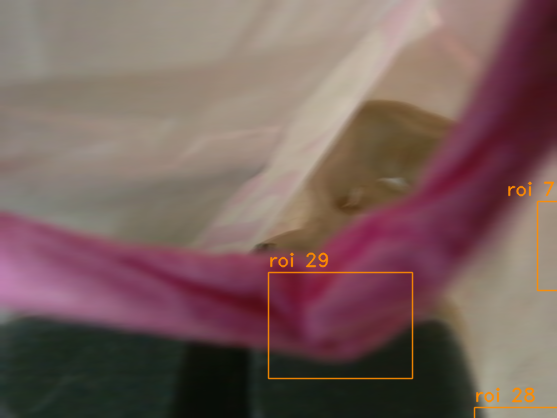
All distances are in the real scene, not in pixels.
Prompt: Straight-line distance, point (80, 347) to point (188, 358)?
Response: 1.1 cm

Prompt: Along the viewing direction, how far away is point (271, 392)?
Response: 3.0 cm

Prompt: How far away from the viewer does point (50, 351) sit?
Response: 3.2 cm

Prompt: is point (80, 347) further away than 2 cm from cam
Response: Yes

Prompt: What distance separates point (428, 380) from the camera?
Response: 3.0 cm

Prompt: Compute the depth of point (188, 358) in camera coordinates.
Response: 3.8 cm

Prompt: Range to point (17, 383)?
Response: 3.0 cm

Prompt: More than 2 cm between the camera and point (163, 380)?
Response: Yes

